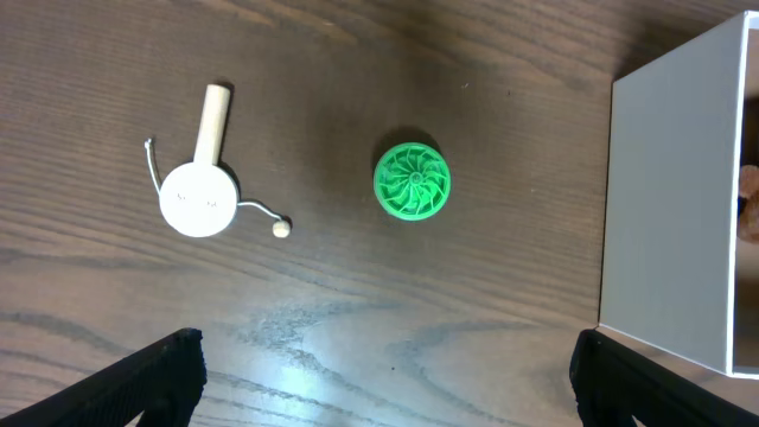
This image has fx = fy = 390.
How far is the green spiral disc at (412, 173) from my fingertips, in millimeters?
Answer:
around 169 millimetres
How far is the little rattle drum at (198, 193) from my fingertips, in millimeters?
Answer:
around 210 millimetres
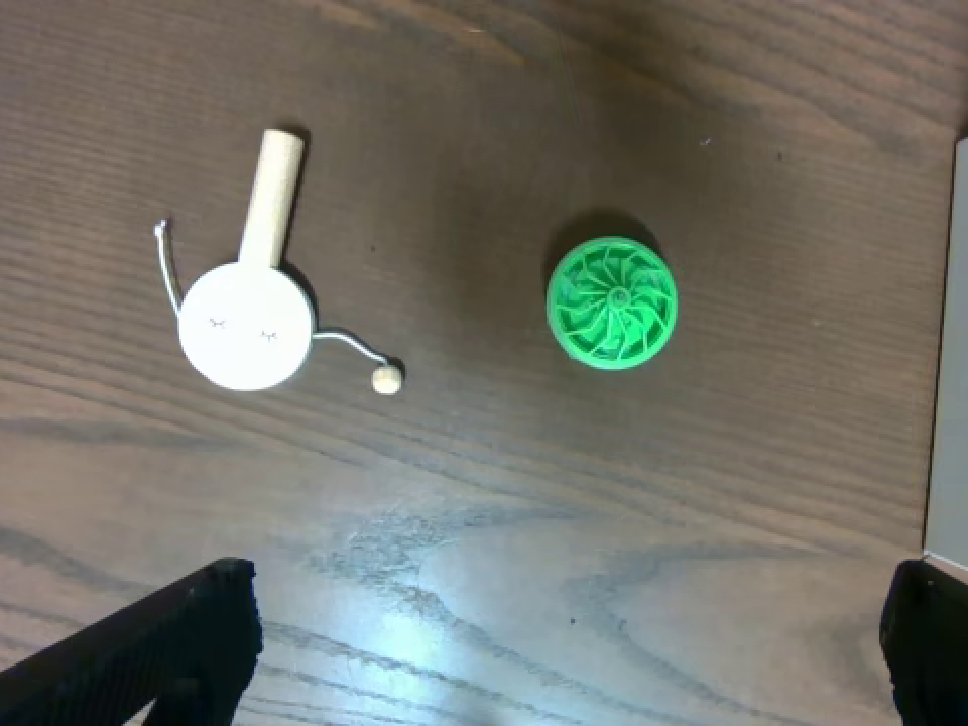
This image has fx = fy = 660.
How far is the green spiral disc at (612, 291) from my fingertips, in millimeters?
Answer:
around 169 millimetres
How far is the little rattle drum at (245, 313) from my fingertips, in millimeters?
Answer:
around 210 millimetres
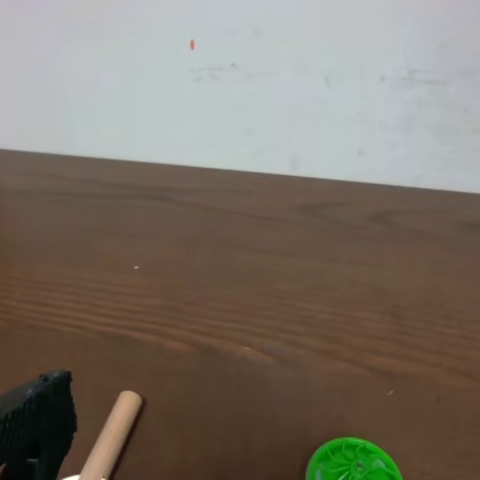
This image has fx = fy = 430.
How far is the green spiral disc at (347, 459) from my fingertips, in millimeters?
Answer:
around 166 millimetres
